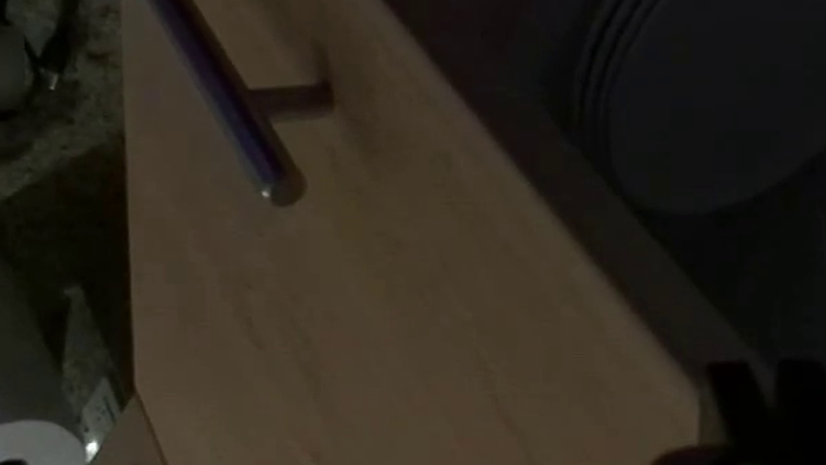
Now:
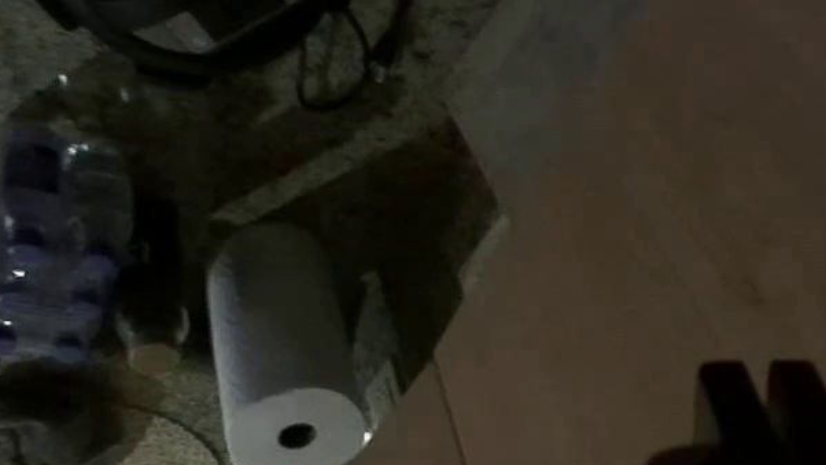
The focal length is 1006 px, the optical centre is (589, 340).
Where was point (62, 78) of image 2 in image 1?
out of view
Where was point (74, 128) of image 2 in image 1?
out of view
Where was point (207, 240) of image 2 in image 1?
out of view
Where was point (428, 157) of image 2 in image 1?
[120, 162]
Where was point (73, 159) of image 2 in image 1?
out of view
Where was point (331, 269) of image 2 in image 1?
[25, 289]
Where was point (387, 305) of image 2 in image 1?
[95, 320]
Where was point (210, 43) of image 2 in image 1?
out of view
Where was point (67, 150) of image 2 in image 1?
out of view
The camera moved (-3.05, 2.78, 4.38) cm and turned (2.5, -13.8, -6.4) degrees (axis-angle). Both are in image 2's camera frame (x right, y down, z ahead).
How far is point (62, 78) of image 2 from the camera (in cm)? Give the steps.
In image 1: out of view, so can't triangulate
Depth ~ 99.8 cm
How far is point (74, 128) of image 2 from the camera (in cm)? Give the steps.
In image 1: out of view, so can't triangulate
Depth ~ 104.0 cm
